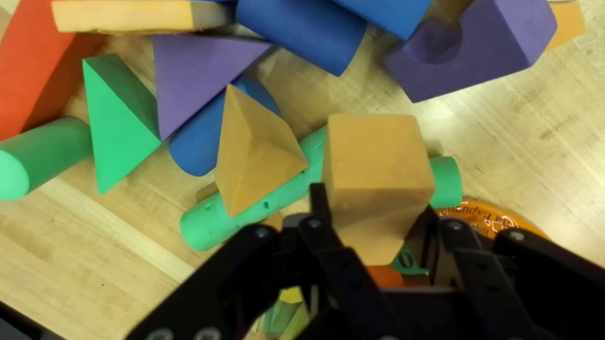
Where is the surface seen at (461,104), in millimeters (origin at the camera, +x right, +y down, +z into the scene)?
(112, -47, 245)

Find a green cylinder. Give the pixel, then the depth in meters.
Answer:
(212, 227), 0.266 meters

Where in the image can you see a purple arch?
(472,57)

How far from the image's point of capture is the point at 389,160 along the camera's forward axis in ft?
0.44

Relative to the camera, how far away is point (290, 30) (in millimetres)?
205

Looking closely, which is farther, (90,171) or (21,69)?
(90,171)

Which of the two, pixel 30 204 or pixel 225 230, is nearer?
pixel 225 230

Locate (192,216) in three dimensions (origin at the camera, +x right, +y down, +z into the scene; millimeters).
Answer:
(-87, 35, 273)

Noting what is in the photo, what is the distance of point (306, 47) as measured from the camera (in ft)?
0.69

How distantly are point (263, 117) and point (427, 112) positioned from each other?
0.406 feet

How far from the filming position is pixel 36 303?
1.251ft

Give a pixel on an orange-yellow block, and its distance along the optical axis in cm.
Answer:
(378, 156), 13.5 cm

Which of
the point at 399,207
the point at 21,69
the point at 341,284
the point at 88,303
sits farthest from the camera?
the point at 88,303

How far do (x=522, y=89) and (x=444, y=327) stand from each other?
0.704 feet

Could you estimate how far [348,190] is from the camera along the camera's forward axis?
128 millimetres

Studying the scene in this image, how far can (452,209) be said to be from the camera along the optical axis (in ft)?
0.87

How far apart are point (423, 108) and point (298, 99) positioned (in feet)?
0.30

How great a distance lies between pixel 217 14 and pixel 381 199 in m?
0.15

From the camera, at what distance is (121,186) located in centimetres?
30.5

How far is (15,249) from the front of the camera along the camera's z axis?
1.152 feet
